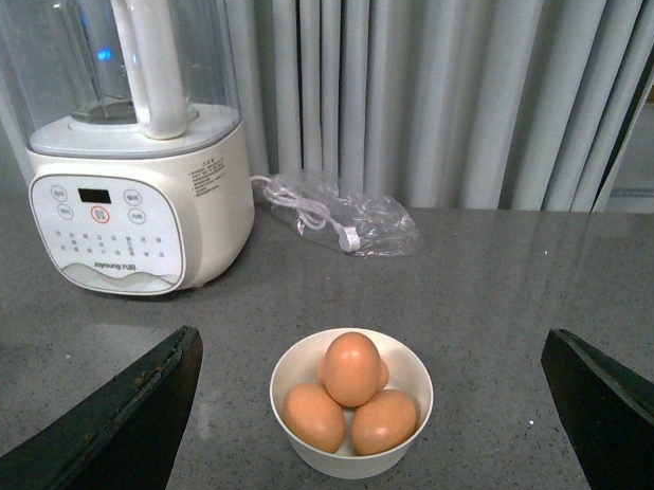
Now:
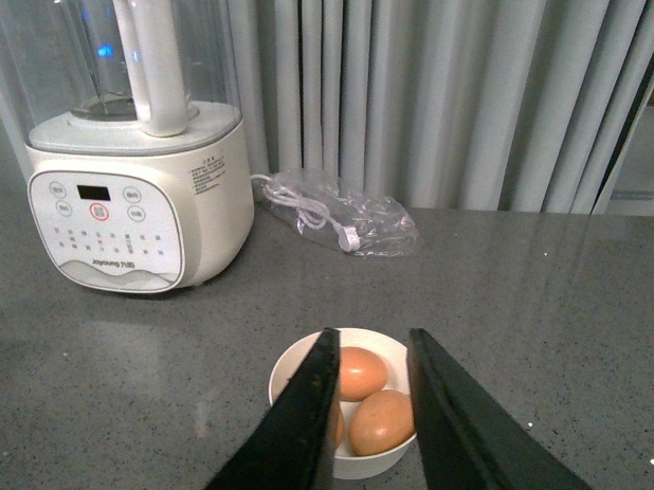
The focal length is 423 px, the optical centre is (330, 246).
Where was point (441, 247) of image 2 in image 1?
[442, 246]
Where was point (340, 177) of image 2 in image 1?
[339, 177]
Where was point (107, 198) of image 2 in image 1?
[108, 201]
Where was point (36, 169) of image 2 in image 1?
[37, 173]
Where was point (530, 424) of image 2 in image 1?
[531, 422]
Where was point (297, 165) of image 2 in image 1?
[297, 166]
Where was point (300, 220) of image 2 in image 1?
[300, 221]
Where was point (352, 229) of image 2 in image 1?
[353, 229]
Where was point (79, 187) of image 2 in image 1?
[80, 191]
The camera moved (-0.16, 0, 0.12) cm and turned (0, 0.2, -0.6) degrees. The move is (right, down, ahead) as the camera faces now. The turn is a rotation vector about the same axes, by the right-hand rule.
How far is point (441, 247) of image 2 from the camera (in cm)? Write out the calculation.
Same point in image 1: (442, 246)
Lens distortion: small
Corrected for the turn = (442, 246) rotated by (0, -0.2, 0.6) degrees = (440, 247)
Parallax in x = 440 − 441 = -1 px, too small to triangulate
Depth ≈ 57.5 cm
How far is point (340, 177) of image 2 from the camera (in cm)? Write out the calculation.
Same point in image 1: (339, 177)
Lens distortion: small
Corrected for the turn = (339, 177) rotated by (0, -0.2, 0.6) degrees = (338, 177)
Parallax in x = 338 − 340 = -2 px, too small to triangulate
Depth ≈ 67.0 cm
